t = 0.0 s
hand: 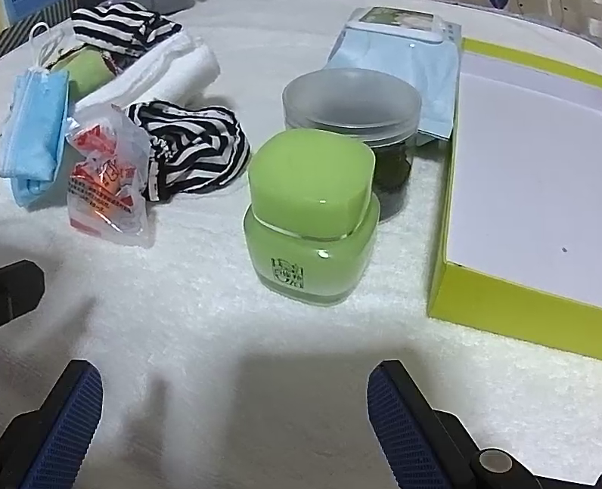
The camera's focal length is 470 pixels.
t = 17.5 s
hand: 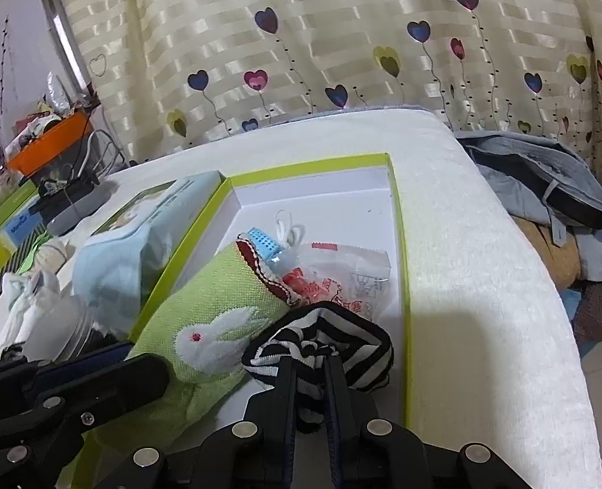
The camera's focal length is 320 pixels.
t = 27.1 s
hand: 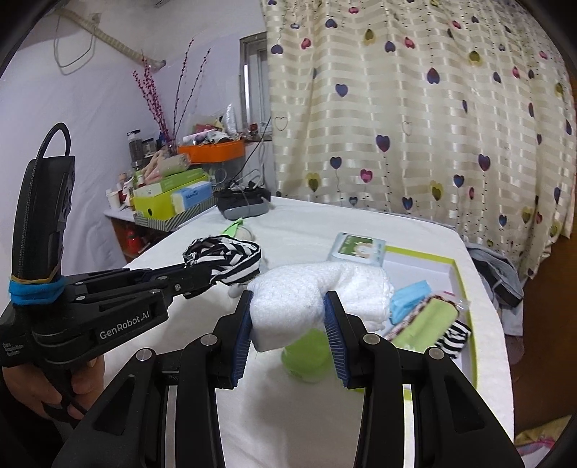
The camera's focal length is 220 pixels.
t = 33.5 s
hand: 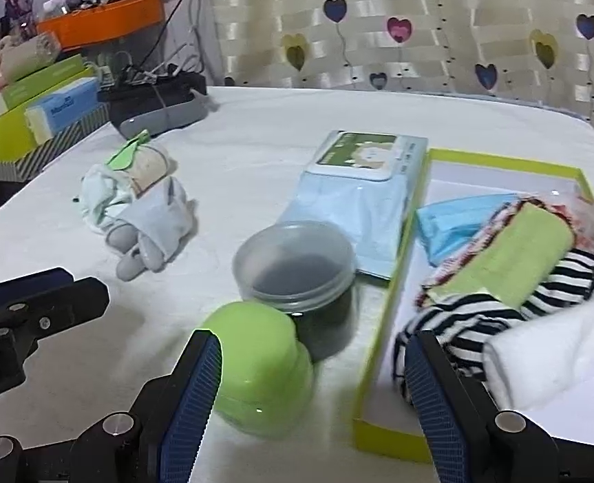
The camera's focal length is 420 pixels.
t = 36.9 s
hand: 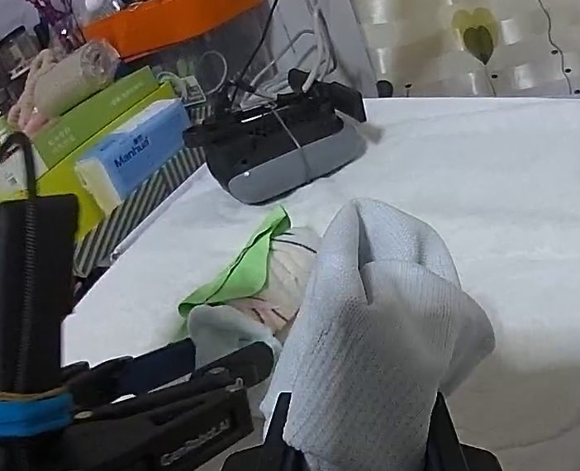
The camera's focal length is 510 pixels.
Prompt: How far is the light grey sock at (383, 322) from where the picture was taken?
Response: The depth is 97 mm.

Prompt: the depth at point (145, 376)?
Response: That's 245 mm.

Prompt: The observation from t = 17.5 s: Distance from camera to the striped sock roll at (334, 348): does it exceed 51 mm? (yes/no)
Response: Yes.

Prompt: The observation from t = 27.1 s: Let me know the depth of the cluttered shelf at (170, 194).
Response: 643 mm, roughly.

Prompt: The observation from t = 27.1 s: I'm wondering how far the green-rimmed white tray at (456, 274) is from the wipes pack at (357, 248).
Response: roughly 204 mm

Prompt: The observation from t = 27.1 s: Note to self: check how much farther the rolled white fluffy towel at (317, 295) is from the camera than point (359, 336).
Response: The rolled white fluffy towel at (317, 295) sits 33 mm further back.

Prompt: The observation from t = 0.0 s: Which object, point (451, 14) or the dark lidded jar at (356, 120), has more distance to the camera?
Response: Point (451, 14) is deeper.

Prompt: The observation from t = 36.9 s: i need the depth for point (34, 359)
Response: It's about 135 mm away.

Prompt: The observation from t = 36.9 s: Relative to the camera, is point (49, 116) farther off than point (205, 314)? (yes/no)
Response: Yes.

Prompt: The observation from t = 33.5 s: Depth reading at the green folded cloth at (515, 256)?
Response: About 234 mm.

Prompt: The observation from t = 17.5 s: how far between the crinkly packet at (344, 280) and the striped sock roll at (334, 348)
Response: Around 37 mm, point to point.

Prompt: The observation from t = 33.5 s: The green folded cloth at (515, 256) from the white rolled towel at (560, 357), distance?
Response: Just about 75 mm.

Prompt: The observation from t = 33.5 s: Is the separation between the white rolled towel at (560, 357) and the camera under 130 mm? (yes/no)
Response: No.

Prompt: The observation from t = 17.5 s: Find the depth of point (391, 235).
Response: The depth is 221 mm.

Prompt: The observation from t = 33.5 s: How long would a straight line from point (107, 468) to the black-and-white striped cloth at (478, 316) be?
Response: About 188 mm, straight-line.

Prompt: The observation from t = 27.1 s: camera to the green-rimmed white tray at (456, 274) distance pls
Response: Roughly 311 mm from the viewpoint.

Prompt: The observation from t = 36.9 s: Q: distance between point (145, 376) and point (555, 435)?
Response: roughly 200 mm

